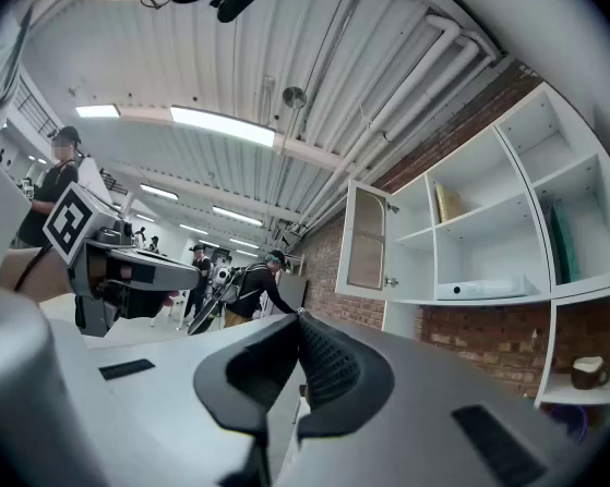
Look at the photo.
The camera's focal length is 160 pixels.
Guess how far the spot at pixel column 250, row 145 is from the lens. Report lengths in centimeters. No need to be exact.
221 cm
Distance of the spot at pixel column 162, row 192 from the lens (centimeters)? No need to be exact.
363 cm
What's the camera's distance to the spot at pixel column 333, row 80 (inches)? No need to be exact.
45 in
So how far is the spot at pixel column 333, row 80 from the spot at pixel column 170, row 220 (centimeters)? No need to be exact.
601 cm
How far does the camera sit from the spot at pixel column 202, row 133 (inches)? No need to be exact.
80 in
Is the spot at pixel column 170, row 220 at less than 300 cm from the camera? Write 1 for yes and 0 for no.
0
